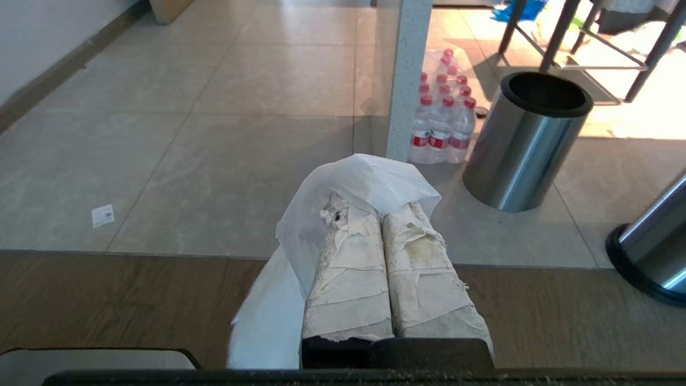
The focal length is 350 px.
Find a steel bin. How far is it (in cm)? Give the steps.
Position in the image: (523, 144)
Endpoints: (491, 206), (555, 76)
Apparent size = √((555 − 491)² + (206 − 76)²) = 145 px
Physical size ≈ 37.8 cm
Distance = focal length × physical size / apparent size = 350 × 37.8 / 145 = 91.2 cm
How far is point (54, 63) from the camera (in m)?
1.461
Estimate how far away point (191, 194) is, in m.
1.039
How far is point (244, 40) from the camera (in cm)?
179.7
